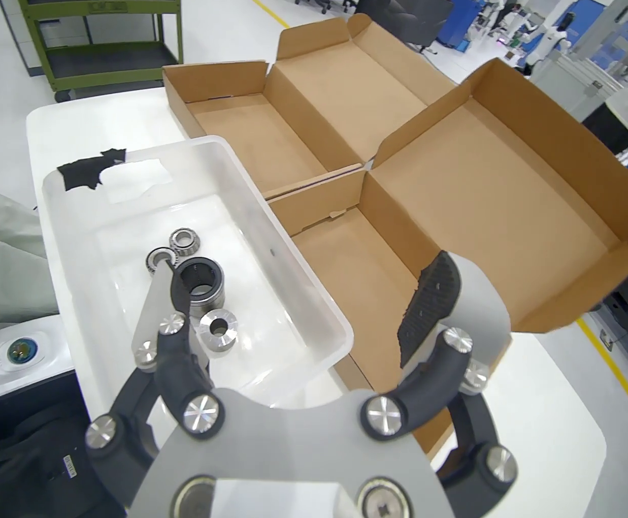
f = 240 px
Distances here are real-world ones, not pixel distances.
- the spot at pixel [217, 252] to the spot at pixel [417, 269] dist: 30.6 cm
- the spot at pixel [157, 316] vs the spot at pixel [59, 431] nearer camera: the spot at pixel [157, 316]
- the spot at pixel [437, 11] camera depth: 239.3 cm
- camera range to the spot at pixel [217, 252]: 32.9 cm
